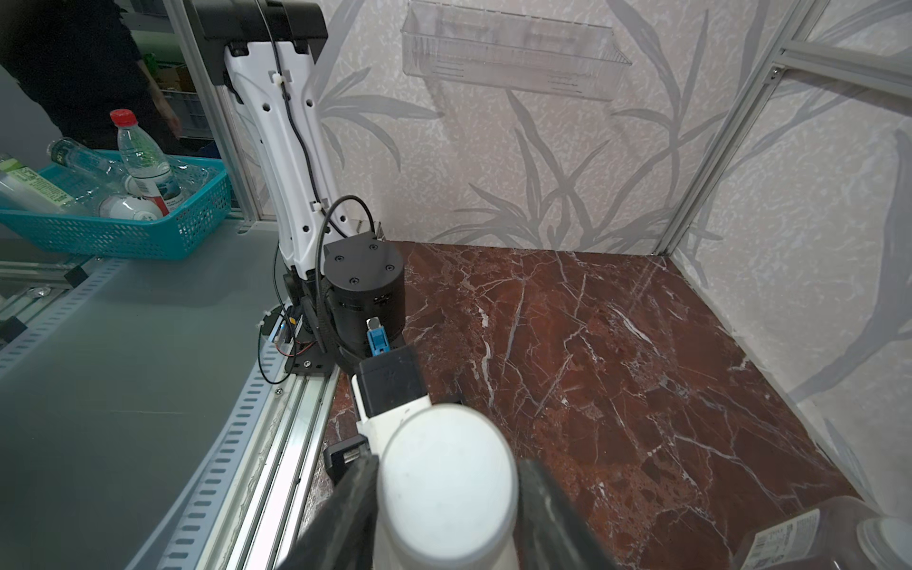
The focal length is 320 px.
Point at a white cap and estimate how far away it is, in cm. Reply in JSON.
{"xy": [448, 488], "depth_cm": 7.8}
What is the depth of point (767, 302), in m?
0.582
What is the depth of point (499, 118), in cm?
64.9
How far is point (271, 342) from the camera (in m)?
0.524
